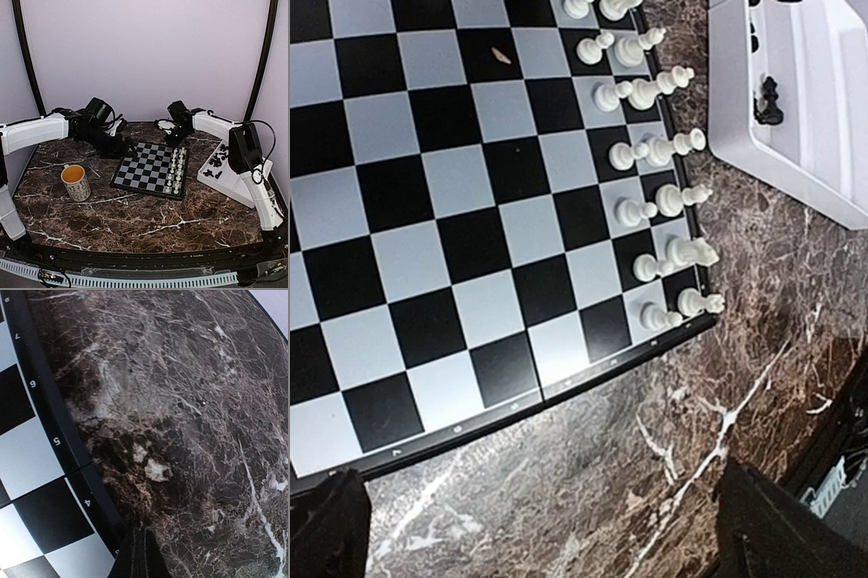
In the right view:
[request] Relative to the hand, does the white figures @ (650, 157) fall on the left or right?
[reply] Right
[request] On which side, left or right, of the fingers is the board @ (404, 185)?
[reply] Left
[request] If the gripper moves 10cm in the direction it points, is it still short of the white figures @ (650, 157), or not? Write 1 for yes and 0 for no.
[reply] 1
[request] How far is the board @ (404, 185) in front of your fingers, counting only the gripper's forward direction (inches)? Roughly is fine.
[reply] Roughly 6in
